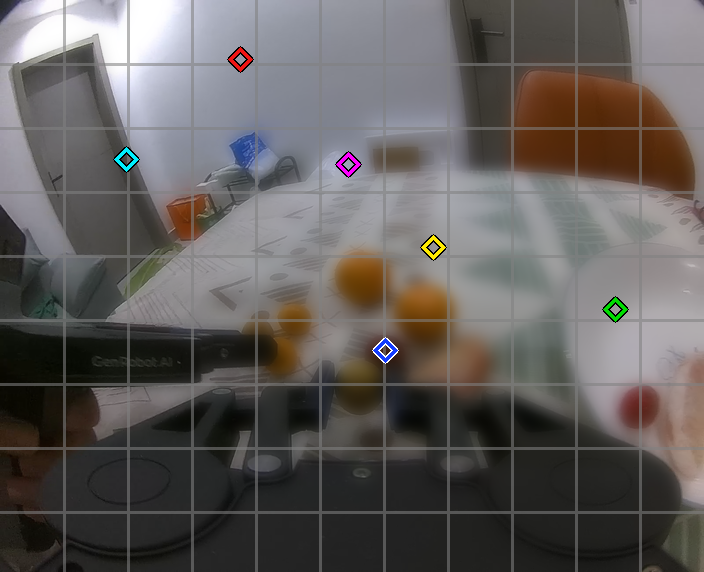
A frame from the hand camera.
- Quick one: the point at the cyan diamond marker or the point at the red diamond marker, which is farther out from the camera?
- The point at the cyan diamond marker
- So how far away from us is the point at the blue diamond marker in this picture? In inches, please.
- 7.0 in
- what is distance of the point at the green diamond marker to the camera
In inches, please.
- 6.1 in
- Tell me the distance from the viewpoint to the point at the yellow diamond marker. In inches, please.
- 11.1 in
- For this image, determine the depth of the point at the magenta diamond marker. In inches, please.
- 59.5 in
